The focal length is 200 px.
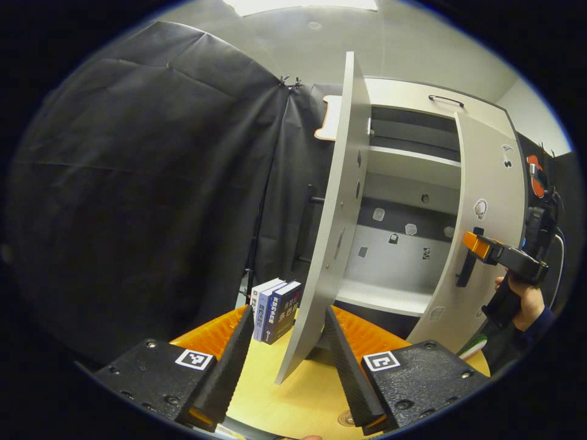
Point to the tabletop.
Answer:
(280, 403)

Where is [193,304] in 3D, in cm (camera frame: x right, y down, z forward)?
(-37.1, 35.5, 59.3)

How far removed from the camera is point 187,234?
54.3cm

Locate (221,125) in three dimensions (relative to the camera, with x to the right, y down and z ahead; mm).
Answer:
(-234, -351, 539)

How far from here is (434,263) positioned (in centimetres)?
54.9

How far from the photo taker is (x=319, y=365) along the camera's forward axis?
45.0 centimetres

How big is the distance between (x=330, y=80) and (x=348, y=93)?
609mm

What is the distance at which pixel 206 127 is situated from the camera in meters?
0.50

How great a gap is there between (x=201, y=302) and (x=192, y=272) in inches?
6.49

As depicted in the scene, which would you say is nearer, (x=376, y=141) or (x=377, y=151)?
(x=377, y=151)

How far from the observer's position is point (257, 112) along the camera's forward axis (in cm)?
62.4

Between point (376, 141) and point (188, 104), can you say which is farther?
point (376, 141)

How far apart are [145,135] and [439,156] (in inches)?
37.83

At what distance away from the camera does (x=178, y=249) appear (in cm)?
52.3

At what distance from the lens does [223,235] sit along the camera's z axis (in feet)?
2.21

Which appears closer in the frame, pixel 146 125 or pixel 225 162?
pixel 146 125

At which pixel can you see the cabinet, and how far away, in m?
[409, 256], 0.598 m

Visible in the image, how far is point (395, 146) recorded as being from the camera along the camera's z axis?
637 millimetres

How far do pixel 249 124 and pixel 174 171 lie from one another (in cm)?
33.5
